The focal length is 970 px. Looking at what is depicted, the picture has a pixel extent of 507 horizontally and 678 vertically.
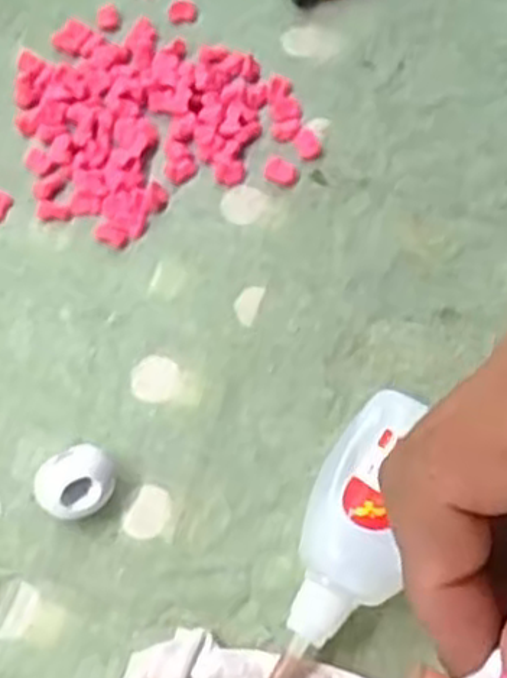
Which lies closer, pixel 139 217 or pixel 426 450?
pixel 426 450

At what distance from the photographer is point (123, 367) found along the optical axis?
0.353 m

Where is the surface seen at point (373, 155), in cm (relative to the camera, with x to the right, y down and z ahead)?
(4.8, -7.3, 38.4)

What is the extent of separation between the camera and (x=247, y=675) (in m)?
0.301

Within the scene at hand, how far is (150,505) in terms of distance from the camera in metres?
0.332

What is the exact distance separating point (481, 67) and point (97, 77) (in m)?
0.161

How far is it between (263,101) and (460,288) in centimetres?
11.2

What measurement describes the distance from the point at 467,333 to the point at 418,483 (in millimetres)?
140

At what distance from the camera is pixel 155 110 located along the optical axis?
15.42 inches

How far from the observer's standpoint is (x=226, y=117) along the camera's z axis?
386mm

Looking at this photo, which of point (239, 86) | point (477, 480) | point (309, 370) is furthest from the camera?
point (239, 86)

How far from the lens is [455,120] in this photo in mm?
391

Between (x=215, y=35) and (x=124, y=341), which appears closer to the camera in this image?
(x=124, y=341)

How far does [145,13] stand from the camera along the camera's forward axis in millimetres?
415

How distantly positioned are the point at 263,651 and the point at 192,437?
0.243 ft

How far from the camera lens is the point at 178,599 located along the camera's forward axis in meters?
0.319

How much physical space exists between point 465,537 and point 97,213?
0.684ft

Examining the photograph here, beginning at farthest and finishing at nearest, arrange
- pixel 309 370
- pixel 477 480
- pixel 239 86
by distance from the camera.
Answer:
1. pixel 239 86
2. pixel 309 370
3. pixel 477 480

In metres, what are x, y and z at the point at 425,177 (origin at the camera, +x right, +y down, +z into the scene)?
(0.068, -0.064, 0.380)

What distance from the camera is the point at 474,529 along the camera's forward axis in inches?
8.71

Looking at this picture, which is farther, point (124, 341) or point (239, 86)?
point (239, 86)

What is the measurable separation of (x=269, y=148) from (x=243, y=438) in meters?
0.120

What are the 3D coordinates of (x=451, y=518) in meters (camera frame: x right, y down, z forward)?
(0.044, 0.040, 0.219)
